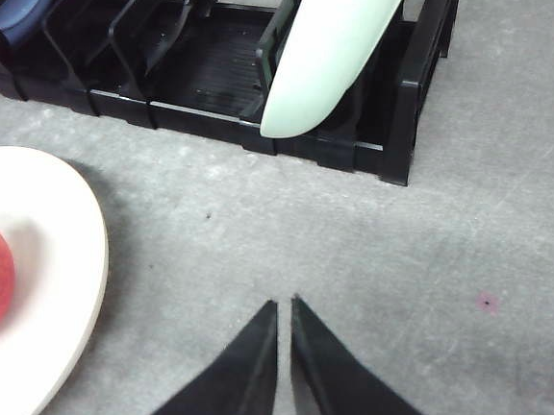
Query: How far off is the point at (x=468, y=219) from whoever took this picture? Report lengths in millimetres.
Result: Close to 231mm.
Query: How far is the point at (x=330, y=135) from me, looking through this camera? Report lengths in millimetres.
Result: Maybe 246mm.
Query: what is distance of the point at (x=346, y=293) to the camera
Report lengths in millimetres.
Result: Around 223mm.
